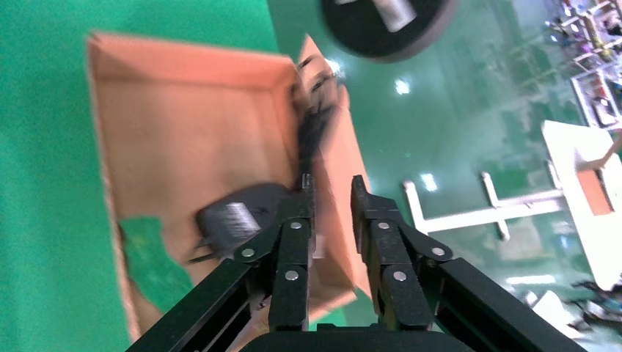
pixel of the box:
x=183, y=110
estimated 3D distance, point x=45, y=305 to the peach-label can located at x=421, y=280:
Peach-label can not found.
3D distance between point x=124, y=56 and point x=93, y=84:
0.034 m.
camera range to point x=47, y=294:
0.209 m.
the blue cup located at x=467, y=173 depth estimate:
Not in frame.
